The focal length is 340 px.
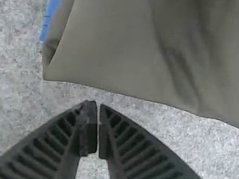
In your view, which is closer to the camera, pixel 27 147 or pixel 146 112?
pixel 27 147

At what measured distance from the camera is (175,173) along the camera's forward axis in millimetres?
98

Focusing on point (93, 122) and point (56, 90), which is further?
point (56, 90)

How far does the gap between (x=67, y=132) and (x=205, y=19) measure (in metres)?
0.127

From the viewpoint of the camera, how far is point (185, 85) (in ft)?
0.761

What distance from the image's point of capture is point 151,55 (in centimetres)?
21.7

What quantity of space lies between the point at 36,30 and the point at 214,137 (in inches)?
6.94

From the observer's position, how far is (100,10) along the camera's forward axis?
0.643 ft

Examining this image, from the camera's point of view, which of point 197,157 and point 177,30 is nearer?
point 177,30

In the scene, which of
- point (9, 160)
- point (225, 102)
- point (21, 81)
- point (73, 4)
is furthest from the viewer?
point (21, 81)

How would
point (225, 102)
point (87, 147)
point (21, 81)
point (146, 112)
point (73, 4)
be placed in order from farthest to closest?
point (146, 112)
point (21, 81)
point (225, 102)
point (73, 4)
point (87, 147)

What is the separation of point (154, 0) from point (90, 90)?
0.096 meters

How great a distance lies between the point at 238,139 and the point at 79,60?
0.180 meters

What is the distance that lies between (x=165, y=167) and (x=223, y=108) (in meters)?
0.129

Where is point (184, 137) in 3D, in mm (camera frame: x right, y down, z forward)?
(55, 41, 301)

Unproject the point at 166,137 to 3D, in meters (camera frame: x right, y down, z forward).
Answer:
(0.040, 0.040, 0.298)

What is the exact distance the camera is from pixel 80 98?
0.274 meters

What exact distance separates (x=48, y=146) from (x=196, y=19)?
14.1cm

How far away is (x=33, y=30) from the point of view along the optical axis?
25.3 centimetres

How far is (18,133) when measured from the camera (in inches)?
10.70

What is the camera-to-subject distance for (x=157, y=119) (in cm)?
29.2

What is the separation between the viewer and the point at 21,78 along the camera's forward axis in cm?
26.1

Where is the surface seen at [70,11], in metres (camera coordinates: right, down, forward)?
(-0.029, -0.046, 0.200)
